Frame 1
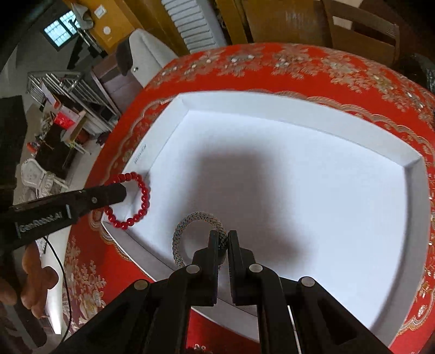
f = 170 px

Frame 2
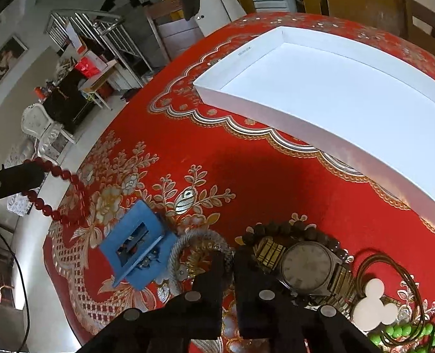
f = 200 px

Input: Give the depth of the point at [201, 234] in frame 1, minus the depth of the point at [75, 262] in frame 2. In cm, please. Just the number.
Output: -3.1
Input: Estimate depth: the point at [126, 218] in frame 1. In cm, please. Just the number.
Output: 19.5
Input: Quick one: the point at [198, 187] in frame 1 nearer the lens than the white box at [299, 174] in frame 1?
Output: No
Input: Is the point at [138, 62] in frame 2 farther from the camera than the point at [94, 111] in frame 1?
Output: Yes
